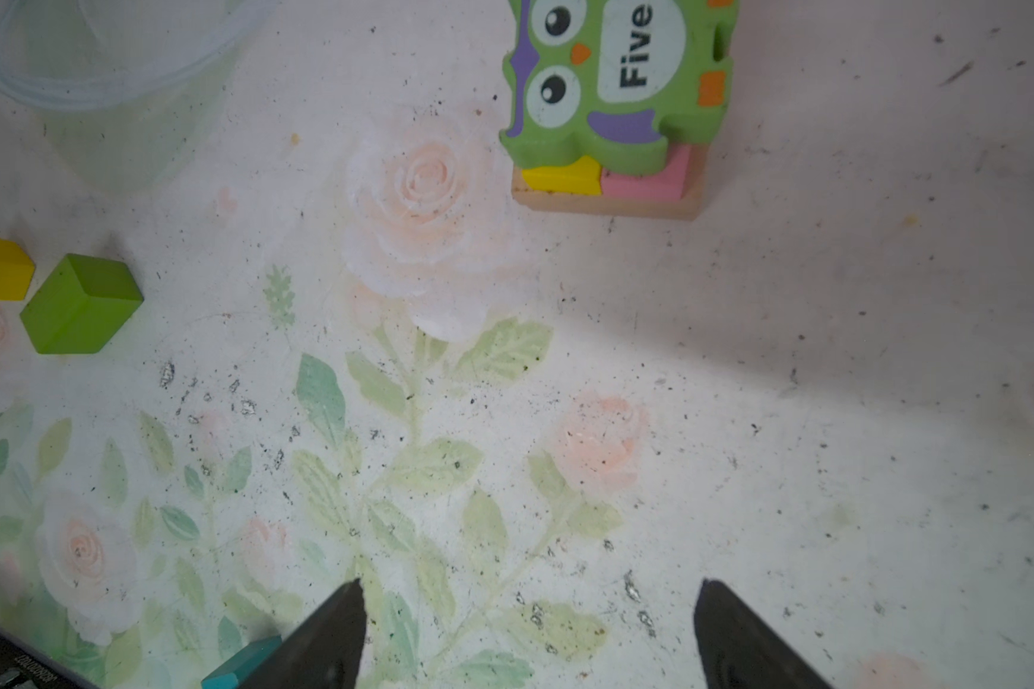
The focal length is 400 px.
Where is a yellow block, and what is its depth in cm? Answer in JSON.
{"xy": [579, 176], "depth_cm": 14.3}
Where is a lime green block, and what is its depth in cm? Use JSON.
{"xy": [88, 298], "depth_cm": 23.9}
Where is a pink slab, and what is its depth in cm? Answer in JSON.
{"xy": [662, 186], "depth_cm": 13.7}
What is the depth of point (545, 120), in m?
0.127
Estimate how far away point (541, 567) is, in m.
0.205
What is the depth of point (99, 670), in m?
0.306
